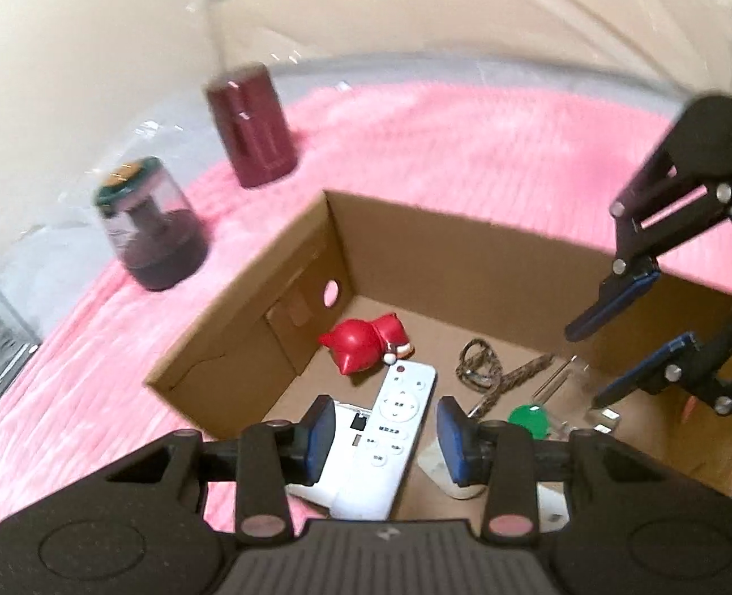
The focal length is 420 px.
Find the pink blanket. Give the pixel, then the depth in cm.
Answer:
(454, 142), 61.8 cm

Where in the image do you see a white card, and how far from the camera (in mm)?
(347, 425), 326 mm

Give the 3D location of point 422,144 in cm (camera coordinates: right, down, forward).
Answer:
(8.7, -24.1, 63.1)

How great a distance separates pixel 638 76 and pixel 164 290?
1028mm

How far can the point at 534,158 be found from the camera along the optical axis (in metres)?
0.547

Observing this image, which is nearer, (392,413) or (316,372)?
(392,413)

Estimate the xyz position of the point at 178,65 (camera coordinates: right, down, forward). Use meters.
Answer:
(-0.646, -0.784, 1.180)

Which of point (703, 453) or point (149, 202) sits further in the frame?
point (149, 202)

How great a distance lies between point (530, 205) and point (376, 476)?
0.363 m

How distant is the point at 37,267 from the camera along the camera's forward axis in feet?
2.359

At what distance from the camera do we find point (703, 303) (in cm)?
20.7

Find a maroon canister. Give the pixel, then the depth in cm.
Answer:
(251, 125), 59.6 cm

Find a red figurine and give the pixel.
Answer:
(364, 343)

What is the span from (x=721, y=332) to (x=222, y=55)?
1.646 metres

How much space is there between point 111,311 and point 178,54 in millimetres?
1101

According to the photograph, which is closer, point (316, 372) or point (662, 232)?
point (662, 232)

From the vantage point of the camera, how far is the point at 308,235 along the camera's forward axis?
33.0cm

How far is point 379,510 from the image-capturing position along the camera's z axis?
263mm

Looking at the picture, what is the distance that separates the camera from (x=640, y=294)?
16.4cm

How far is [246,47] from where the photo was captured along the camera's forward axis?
125.1 centimetres

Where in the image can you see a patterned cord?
[488,374]

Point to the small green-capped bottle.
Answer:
[528, 422]

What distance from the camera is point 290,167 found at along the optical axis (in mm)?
661
